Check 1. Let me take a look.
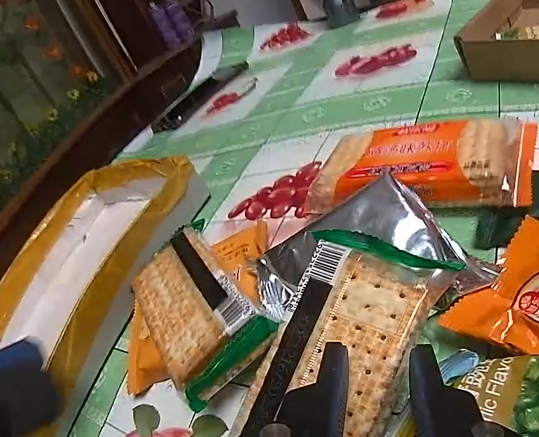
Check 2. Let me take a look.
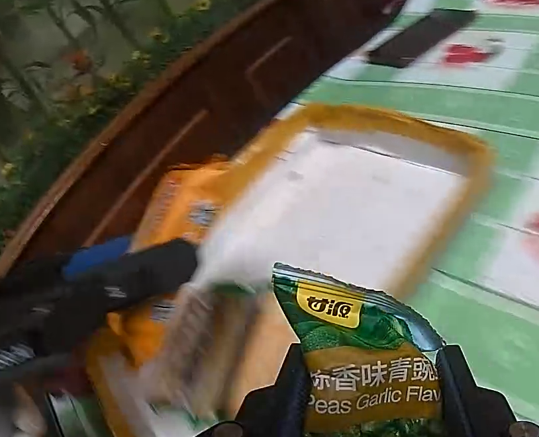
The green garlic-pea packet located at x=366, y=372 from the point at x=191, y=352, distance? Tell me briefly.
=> About 18.1 cm apart.
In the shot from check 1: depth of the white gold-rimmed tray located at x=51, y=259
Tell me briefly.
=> It's 37.9 cm away.
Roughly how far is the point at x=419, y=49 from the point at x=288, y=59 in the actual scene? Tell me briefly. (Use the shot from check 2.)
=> Straight line: 95.2 cm.
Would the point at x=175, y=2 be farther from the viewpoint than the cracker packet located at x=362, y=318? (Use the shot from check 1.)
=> Yes.
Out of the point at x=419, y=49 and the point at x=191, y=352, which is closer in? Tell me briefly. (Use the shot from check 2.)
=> The point at x=191, y=352 sits closer.
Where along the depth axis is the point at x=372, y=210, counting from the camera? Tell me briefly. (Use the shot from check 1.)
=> The point at x=372, y=210 sits about 16.7 cm away.
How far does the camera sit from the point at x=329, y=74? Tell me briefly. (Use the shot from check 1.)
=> Roughly 41.0 cm from the viewpoint.
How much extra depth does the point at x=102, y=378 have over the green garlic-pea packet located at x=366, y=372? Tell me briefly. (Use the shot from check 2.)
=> By about 17.2 cm.
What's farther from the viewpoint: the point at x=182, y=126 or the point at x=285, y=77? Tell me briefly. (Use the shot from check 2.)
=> The point at x=285, y=77 is the more distant one.
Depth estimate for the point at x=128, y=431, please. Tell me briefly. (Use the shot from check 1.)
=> The camera is 18.8 cm from the point at x=128, y=431.
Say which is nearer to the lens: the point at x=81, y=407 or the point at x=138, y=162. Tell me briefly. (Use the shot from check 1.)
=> The point at x=81, y=407.
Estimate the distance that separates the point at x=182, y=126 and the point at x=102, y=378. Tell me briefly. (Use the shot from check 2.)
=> My estimate is 93.5 cm.
